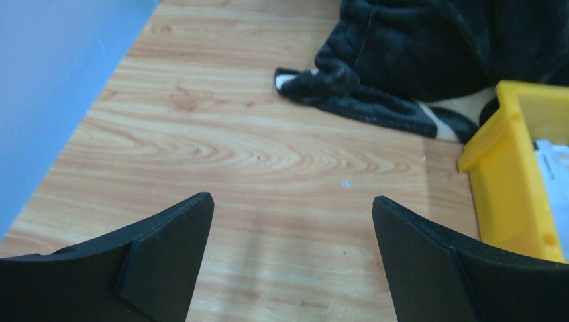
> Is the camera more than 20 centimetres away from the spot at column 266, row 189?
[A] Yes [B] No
A
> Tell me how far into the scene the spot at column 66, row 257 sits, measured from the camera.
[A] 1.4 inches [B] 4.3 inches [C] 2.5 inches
C
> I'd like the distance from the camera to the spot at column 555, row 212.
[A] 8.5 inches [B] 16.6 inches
A
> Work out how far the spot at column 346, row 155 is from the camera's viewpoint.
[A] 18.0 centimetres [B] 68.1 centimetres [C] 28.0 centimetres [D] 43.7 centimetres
C
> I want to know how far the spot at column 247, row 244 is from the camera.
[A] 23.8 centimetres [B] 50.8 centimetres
A
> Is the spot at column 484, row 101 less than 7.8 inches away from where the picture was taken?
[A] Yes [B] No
B
